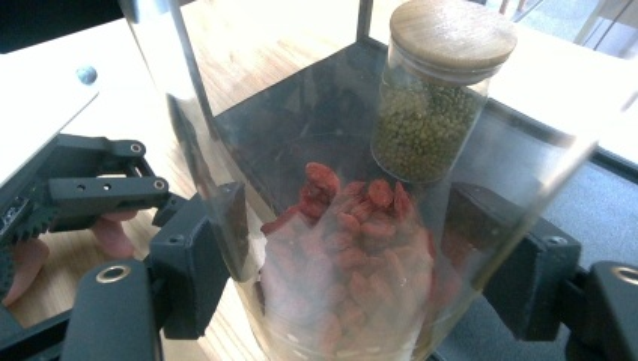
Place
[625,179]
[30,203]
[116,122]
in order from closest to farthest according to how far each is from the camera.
[30,203], [625,179], [116,122]

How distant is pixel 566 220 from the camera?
0.636ft

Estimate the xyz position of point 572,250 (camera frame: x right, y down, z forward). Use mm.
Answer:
(52, 14, 67)

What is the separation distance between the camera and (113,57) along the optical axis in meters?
0.33

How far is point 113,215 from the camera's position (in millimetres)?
162

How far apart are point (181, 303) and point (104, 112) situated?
0.27 metres

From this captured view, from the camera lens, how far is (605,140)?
0.26m

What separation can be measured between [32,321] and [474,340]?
0.716 ft

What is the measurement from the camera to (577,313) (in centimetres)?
6.5

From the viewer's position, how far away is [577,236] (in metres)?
0.19

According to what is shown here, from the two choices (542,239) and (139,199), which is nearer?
(542,239)

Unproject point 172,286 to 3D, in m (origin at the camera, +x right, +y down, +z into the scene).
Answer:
(-0.031, 0.023, 0.069)

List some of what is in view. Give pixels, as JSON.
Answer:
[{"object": "glass", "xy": [354, 256]}]

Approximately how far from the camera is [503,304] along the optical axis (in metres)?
0.08

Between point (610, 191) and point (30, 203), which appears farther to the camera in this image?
point (610, 191)

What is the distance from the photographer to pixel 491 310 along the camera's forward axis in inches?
6.21

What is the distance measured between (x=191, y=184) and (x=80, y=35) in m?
0.28

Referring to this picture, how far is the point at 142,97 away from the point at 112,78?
0.05 m
